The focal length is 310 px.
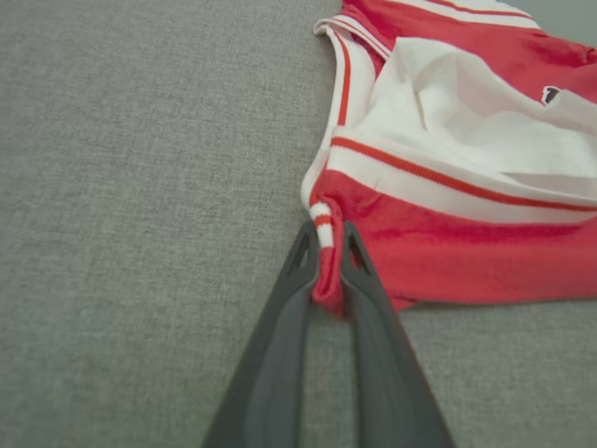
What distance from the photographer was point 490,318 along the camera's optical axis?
108 mm

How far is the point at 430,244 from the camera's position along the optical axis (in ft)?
0.370

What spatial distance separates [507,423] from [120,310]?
130 millimetres

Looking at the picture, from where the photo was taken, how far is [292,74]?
6.21 inches

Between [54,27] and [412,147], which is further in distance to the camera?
[54,27]

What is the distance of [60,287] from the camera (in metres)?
0.098

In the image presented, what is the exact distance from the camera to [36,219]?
106mm

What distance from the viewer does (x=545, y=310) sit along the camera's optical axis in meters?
0.112

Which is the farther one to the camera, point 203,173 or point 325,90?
point 325,90

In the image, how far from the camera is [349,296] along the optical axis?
7.8 centimetres

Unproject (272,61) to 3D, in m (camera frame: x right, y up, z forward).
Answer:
(-0.014, 0.088, 0.161)

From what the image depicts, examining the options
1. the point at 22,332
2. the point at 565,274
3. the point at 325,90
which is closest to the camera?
the point at 22,332

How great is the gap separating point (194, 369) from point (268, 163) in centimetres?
7.9

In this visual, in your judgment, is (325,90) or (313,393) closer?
(313,393)

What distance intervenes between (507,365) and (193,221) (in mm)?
123

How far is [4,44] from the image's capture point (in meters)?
0.149

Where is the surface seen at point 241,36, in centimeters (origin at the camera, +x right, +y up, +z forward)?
(-3.2, 10.8, 17.1)

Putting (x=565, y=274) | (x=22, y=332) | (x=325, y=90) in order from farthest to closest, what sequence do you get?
(x=325, y=90)
(x=565, y=274)
(x=22, y=332)

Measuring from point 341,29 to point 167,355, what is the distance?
0.611 ft

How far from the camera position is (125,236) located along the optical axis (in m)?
0.107

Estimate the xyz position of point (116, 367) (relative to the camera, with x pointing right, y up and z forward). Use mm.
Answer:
(-52, -41, 91)

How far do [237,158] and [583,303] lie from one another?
0.156 m
